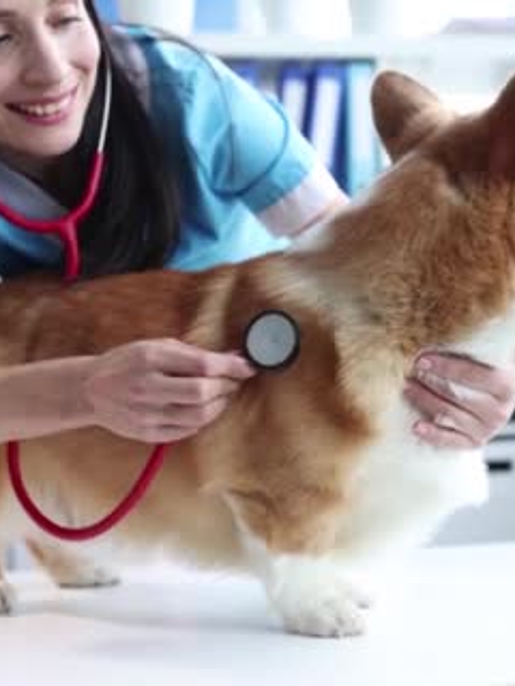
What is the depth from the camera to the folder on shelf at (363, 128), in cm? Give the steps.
Edge pixels: (362, 60), (359, 194)
Actual size across the view ≈ 27.8 cm
Size in the image = √((362 - 359)² + (194 - 60)²) = 134 px
Focal length ≈ 1210 px
Distance = focal length × actual size / size in the image = 1210 × 27.8 / 134 = 251.0 cm
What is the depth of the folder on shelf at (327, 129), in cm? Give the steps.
Edge pixels: (336, 63), (337, 181)
Actual size across the view ≈ 24.4 cm
Size in the image = √((337 - 336)² + (181 - 63)²) = 118 px
Distance = focal length × actual size / size in the image = 1210 × 24.4 / 118 = 250.2 cm
